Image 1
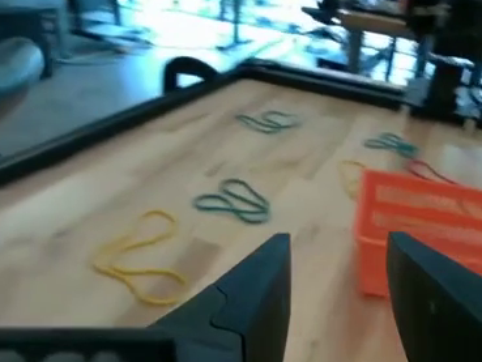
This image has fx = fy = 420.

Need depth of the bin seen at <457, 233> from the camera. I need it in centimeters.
~35.9 cm
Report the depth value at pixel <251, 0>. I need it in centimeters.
~470.3 cm
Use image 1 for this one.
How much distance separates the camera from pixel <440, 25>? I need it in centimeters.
~48.1 cm
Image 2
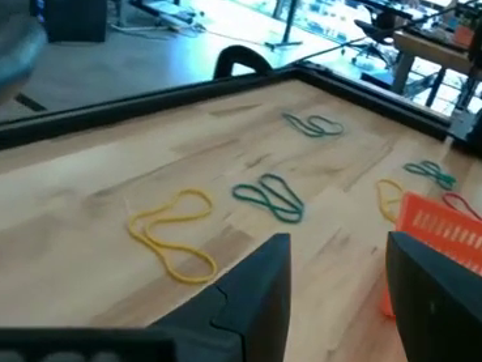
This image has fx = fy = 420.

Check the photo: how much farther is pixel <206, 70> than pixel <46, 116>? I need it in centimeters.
~326.5 cm
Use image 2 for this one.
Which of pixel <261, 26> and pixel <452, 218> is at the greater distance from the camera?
pixel <261, 26>
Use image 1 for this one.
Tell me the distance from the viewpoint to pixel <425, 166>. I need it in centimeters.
~51.3 cm
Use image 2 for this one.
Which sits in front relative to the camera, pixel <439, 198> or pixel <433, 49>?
pixel <439, 198>
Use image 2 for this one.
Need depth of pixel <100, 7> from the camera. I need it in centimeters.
~358.2 cm
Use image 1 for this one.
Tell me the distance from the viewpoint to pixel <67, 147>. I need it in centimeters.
~48.9 cm
